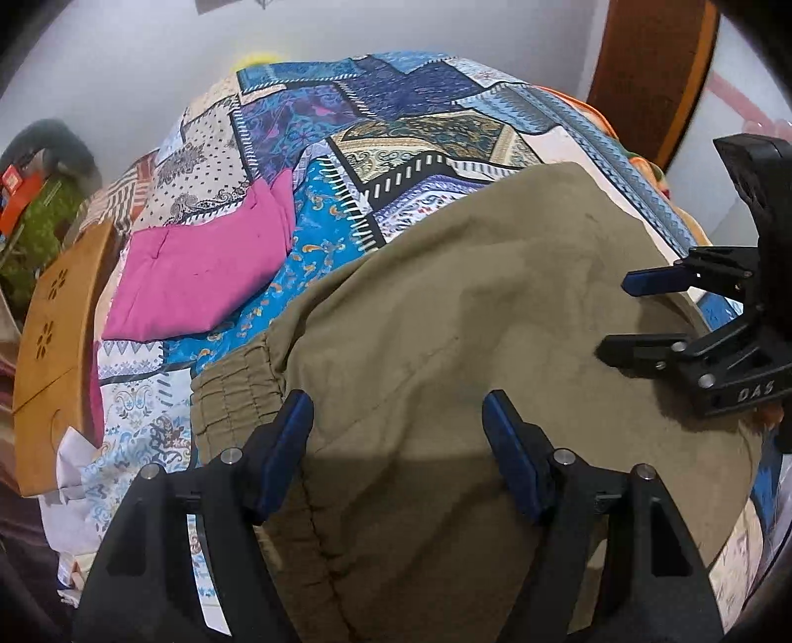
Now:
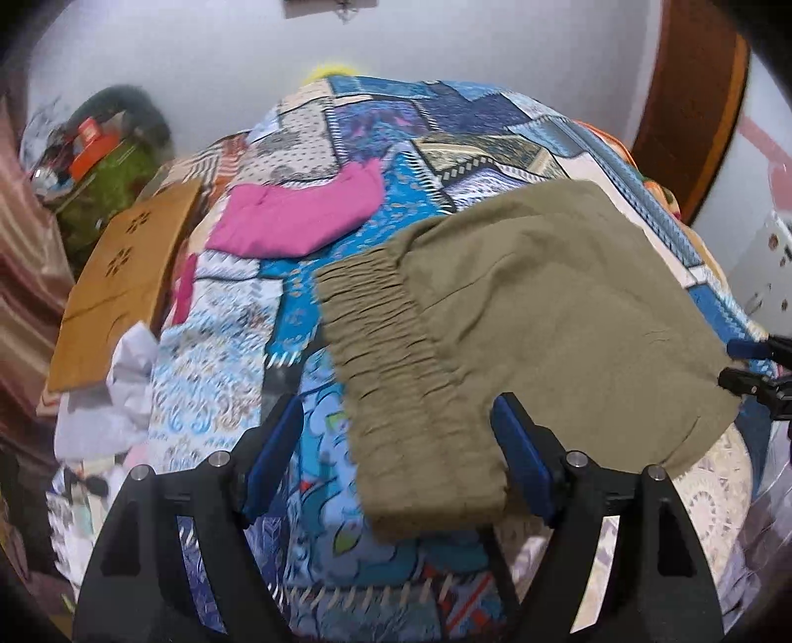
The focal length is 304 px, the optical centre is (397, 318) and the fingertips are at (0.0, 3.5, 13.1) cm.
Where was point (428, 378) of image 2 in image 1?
out of view
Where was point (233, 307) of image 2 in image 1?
[144, 421]
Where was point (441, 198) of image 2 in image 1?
[367, 231]
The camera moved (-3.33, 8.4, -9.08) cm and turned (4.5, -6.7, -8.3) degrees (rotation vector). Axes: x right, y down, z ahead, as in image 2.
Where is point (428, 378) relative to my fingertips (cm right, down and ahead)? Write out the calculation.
In image 1: out of view, so can't triangulate
Depth ≈ 12.6 cm
Right of the camera = (x - centre x) · depth / focal length = (428 - 397) · 12.6 / 304 = 1.3 cm
Down from the camera = (y - centre y) · depth / focal length = (378 - 318) · 12.6 / 304 = 2.5 cm
From the fingertips = (right, down, depth) - fingertips = (1.3, 2.5, 12.6) - (0.0, 3.5, 13.1) = (1.3, -1.0, -0.5) cm
Is that point where the fingertips would close? maybe
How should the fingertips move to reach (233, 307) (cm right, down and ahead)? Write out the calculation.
In image 1: (144, 421)
Lens distortion: too large to triangulate
Depth ≈ 30.1 cm
Right of the camera ≈ -18.0 cm
Down from the camera ≈ -1.2 cm
From the fingertips = (right, down, depth) - fingertips = (-18.0, -1.2, 30.1) - (0.0, 3.5, 13.1) = (-18.0, -4.7, 17.0) cm
Is that point where the fingertips would close? no
